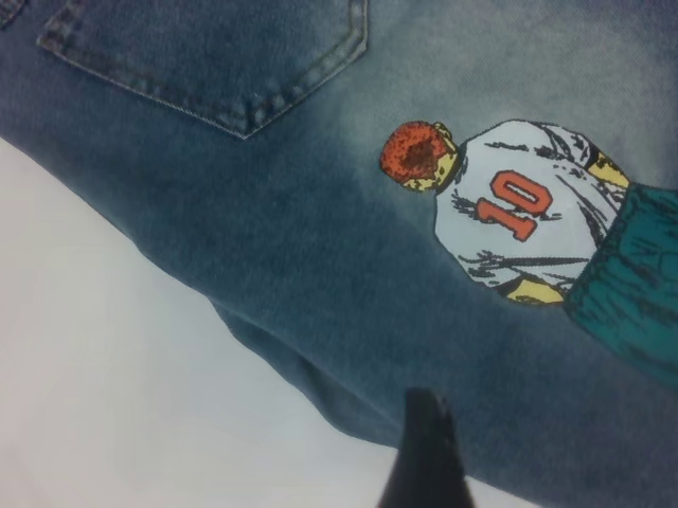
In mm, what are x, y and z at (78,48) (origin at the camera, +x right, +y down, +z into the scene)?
(-116, -96, 296)

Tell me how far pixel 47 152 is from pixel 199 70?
87mm

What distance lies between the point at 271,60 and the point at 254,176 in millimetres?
49

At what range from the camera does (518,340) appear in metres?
0.22

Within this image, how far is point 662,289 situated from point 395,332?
3.44 inches

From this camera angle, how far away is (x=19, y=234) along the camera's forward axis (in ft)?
1.10

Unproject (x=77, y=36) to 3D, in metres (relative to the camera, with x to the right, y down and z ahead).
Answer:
(-0.116, -0.102, 0.296)

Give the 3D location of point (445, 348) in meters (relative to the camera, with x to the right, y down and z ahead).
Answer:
(0.039, 0.031, 0.227)

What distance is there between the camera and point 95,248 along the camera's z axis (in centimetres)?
32.7

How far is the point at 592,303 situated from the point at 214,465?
0.603ft

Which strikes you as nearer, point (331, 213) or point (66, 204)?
point (331, 213)

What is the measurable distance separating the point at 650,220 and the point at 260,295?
5.51 inches

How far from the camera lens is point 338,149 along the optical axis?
0.25 meters

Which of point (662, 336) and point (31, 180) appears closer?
point (662, 336)

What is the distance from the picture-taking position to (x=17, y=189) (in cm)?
33.8

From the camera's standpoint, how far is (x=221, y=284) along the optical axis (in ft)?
0.85

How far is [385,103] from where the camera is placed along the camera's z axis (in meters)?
0.24

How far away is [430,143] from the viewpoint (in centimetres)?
23.7

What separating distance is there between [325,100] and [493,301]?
10.2 centimetres

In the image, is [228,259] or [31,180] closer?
[228,259]

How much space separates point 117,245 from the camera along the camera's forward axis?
0.32 meters
